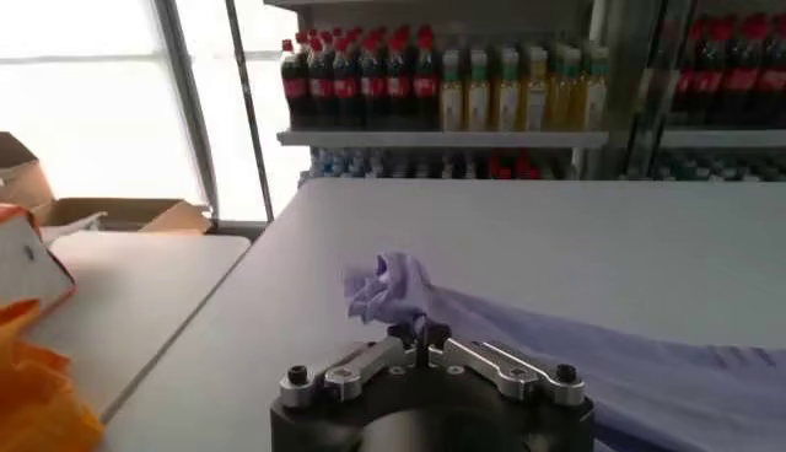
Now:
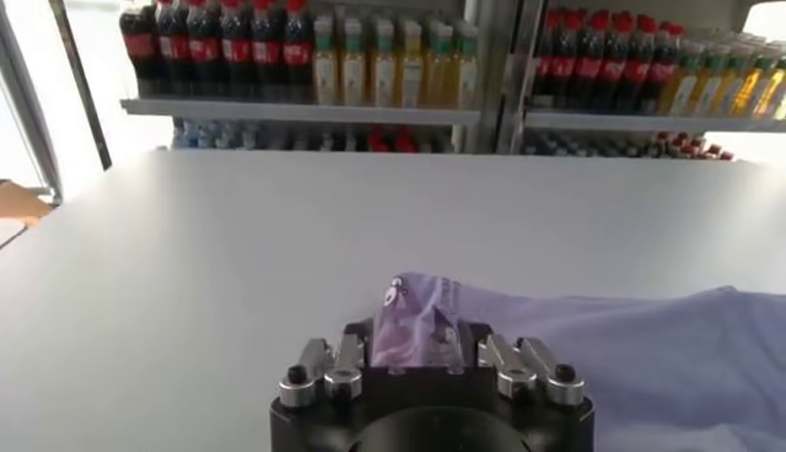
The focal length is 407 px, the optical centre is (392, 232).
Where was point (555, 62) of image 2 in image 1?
[698, 76]
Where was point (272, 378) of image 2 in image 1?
hidden
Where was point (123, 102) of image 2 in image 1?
[278, 135]
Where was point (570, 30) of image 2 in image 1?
[717, 40]
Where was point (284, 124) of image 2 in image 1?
[409, 150]
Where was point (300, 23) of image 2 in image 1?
[430, 58]
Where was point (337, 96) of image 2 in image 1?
[461, 123]
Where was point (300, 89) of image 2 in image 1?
[427, 118]
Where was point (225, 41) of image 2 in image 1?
[363, 78]
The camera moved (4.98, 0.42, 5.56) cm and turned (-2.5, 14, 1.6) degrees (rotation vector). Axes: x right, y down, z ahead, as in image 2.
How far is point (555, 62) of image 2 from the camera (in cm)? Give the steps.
In image 1: (698, 76)
Lens distortion: small
With the camera's turn undone = (698, 76) rotated by (2.5, -14, -1.6) degrees = (564, 71)
Disparity in x = 564 − 555 = 9 px, too small to triangulate
Estimated depth ≈ 103.7 cm
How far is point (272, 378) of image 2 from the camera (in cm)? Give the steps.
In image 1: hidden, so can't triangulate
Estimated depth ≈ 24.4 cm
